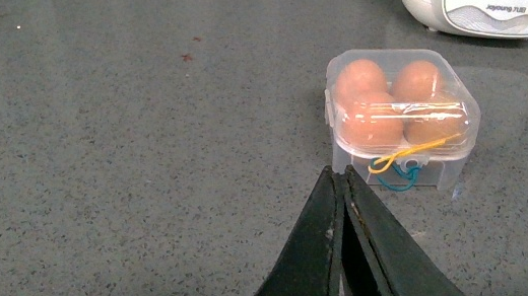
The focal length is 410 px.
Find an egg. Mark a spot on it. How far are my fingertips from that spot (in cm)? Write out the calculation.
Where the fingertips would meet: at (331, 180), depth ≈ 10.2 cm
Egg: at (372, 125), depth ≈ 26.7 cm
Ahead = object depth - fingertip depth = 26.7 - 10.2 = 16.5 cm
Right of the fingertips ≈ 4.1 cm
Down from the fingertips ≈ -0.2 cm
Distance = √(ahead² + right² + down²) = √(16.5² + 4.1² + (-0.2)²) = 17.0 cm
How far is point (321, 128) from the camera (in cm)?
34.3
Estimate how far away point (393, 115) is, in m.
0.266
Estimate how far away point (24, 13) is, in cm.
52.7
